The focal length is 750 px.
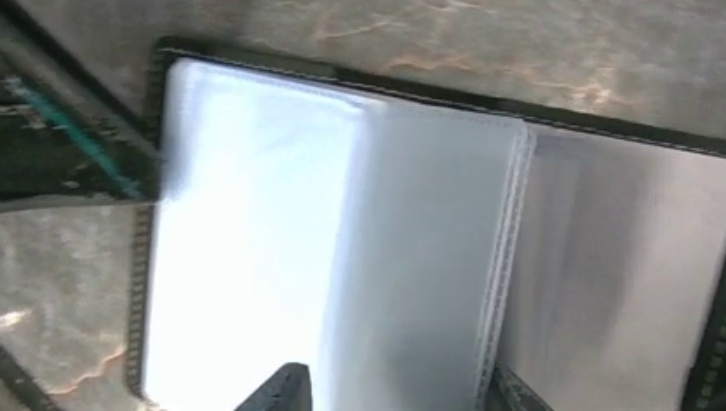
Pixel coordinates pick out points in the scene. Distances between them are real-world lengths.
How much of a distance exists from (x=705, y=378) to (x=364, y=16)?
110 millimetres

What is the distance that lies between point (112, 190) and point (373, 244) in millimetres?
66

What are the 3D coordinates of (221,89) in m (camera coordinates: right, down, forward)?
(-0.035, -0.028, 0.193)

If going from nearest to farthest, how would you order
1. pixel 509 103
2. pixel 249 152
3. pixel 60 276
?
pixel 509 103
pixel 249 152
pixel 60 276

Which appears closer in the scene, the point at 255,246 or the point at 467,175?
the point at 467,175

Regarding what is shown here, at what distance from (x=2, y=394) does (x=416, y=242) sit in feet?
0.596

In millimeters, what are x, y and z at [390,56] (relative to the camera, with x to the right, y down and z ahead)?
(7, -34, 179)

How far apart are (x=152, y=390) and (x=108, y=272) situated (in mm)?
41

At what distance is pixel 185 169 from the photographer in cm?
20.1

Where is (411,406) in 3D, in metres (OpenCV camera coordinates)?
(0.012, 0.047, 0.173)

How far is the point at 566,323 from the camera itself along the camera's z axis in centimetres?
15.4

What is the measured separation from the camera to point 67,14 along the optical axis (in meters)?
0.236

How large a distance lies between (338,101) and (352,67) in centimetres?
1.3

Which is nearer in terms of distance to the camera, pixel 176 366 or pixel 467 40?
pixel 467 40

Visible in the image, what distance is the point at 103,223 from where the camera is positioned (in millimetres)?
232

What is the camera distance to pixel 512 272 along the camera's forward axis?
16.1cm

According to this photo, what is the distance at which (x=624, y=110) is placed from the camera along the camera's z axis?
5.98 inches

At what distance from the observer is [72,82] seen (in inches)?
7.00

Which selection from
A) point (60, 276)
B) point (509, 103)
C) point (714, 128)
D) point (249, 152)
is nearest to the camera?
point (714, 128)

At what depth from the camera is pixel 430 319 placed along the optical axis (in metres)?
0.169

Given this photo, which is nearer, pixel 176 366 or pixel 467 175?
pixel 467 175

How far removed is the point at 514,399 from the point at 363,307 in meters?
0.070

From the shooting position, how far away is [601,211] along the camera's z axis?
149 millimetres
